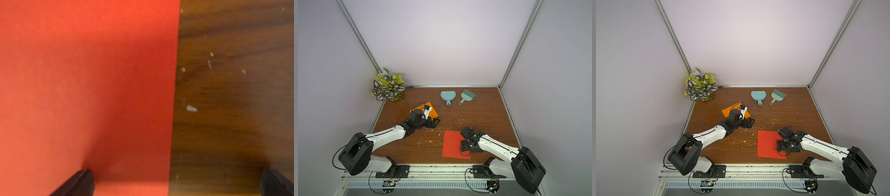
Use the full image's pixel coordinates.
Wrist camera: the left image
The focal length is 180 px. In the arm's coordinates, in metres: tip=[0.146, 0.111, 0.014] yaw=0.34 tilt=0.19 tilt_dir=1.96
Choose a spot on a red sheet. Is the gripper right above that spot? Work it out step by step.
Red sheet: pixel (26, 54)
Where the gripper would land: (169, 176)
Error right in the image ≈ -0.061 m
Error up in the image ≈ 0.062 m
Image right, in the arm's axes = (cos(yaw), sin(yaw)) = (cos(0.34), sin(0.34)) = (0.943, 0.333)
Image up, in the arm's axes = (-sin(yaw), cos(yaw)) = (-0.333, 0.943)
Move = error right * image right + error up * image up = -0.061 * (0.943, 0.333) + 0.062 * (-0.333, 0.943) = (-0.078, 0.038) m
Goal = tip + move = (0.146, 0.111) + (-0.078, 0.038) = (0.068, 0.149) m
Distance to move = sqrt((-0.078)^2 + 0.038^2) = 0.087 m
Lined up (within 0.02 m)? 0.087 >= 0.02, so no
